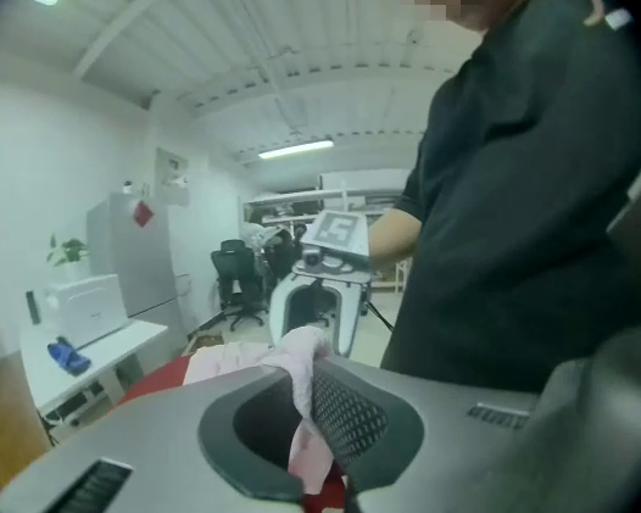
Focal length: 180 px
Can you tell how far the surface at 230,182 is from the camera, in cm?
294.7
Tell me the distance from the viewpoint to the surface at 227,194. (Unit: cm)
281.4
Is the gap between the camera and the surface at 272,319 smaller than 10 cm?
No.
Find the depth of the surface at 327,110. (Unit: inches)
90.9
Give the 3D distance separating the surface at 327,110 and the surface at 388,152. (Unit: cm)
174.6
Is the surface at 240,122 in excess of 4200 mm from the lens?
No.
